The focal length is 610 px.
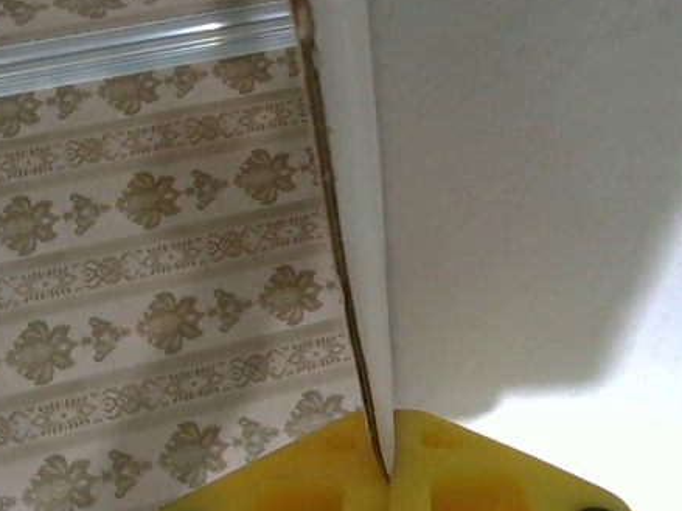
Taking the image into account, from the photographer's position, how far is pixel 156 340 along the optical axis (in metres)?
0.681

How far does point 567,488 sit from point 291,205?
652 millimetres

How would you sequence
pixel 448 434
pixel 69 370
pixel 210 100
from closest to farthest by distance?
pixel 448 434 → pixel 69 370 → pixel 210 100

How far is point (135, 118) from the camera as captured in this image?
0.716 meters

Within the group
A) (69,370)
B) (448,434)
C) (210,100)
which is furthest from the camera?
(210,100)

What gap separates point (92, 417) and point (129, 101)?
1.164 feet

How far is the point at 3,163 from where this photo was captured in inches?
27.62

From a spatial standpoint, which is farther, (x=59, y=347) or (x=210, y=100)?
(x=210, y=100)

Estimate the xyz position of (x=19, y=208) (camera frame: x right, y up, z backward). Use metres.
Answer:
(-0.358, 0.053, -0.695)

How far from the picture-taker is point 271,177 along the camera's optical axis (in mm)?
713

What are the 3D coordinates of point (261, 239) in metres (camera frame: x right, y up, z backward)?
(-0.090, 0.018, -0.702)

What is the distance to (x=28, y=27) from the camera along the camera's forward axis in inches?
26.01

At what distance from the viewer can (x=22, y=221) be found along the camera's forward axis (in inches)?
27.30

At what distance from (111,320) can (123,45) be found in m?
0.314

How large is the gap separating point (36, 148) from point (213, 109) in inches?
8.02

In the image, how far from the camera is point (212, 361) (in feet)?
2.230

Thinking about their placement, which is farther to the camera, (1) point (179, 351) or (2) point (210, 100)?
(2) point (210, 100)

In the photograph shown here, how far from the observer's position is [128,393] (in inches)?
26.43

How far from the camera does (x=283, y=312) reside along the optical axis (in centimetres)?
69.1

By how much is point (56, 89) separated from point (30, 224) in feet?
0.531

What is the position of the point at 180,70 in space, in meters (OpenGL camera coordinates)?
(-0.192, 0.222, -0.728)

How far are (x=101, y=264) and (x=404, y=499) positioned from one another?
0.679 metres
